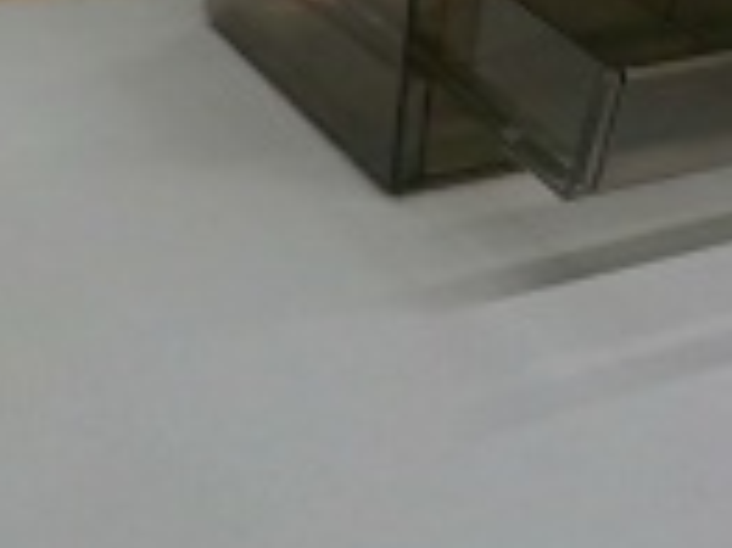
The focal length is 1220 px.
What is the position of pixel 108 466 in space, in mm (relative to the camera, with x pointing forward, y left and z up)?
(234, 51, -38)

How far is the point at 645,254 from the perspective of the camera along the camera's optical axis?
31.8 cm

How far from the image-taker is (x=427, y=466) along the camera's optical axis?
0.24 meters

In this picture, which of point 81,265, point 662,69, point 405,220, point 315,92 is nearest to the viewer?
point 662,69

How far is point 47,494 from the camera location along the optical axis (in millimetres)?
225

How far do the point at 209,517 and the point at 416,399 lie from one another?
0.183 feet

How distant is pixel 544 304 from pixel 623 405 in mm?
38

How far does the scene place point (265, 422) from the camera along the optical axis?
249 millimetres

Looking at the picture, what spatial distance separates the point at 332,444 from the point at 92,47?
20.8 cm

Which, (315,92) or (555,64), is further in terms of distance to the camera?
(315,92)

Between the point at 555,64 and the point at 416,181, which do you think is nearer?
the point at 555,64

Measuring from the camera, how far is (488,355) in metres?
0.28

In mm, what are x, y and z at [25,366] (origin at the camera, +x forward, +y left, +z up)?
(257, 75, -20)

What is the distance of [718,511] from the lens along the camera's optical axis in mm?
240

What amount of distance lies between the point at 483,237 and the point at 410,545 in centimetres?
11.4

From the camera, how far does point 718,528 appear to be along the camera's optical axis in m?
0.24

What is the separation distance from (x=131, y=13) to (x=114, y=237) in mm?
149

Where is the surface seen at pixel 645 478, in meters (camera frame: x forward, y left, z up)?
(0.246, -0.054, -0.040)

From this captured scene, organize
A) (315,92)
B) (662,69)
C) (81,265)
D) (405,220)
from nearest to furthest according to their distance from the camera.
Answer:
(662,69), (81,265), (405,220), (315,92)

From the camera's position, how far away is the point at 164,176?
332mm

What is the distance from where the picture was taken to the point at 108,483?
0.754 feet

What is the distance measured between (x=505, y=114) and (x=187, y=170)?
0.306ft

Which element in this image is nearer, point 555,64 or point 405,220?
point 555,64
